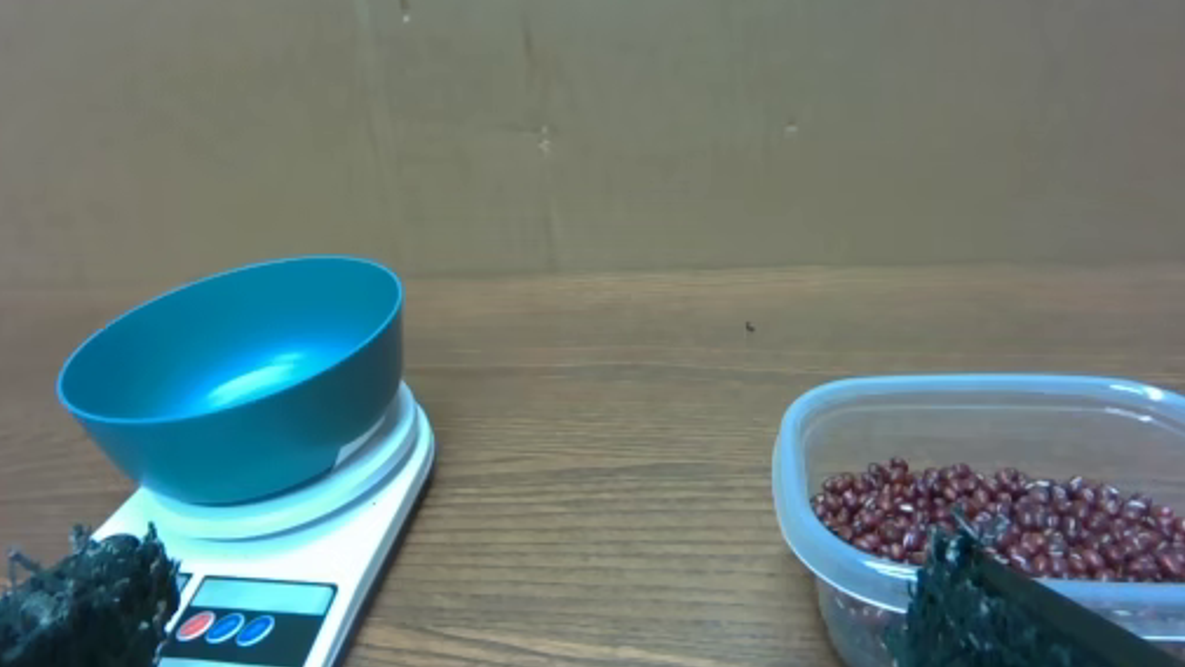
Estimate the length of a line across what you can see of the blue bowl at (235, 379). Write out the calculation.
Real size ≈ 13.7 cm
Opposite edges: (92, 435), (399, 333)
Apparent size = √((399 − 92)² + (435 − 333)²) = 324 px
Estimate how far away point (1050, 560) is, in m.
0.255
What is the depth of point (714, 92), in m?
0.565
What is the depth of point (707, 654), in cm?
29.6
